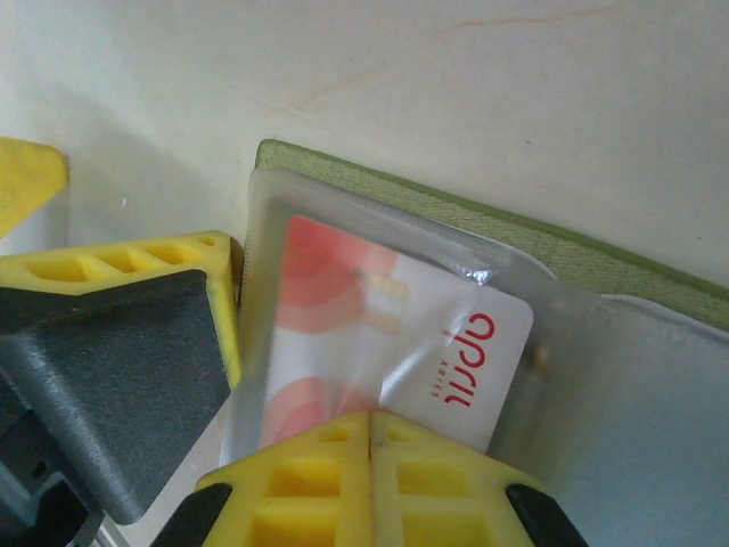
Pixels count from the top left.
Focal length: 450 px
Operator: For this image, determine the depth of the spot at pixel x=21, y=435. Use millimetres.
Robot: From where the picture was taken, the spot at pixel x=21, y=435 is about 73 mm away.
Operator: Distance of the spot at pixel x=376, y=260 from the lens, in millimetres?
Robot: The camera is separated from the spot at pixel x=376, y=260 by 98 mm.
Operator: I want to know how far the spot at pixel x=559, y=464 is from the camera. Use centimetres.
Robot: The spot at pixel x=559, y=464 lies at roughly 8.2 cm from the camera.
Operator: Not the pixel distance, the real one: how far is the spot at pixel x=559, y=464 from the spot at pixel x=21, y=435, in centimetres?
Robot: In the real scene, the spot at pixel x=559, y=464 and the spot at pixel x=21, y=435 are separated by 9.3 cm, point to point.
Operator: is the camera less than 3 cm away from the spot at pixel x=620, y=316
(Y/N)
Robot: N
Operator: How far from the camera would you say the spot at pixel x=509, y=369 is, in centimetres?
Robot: The distance from the camera to the spot at pixel x=509, y=369 is 8.4 cm.
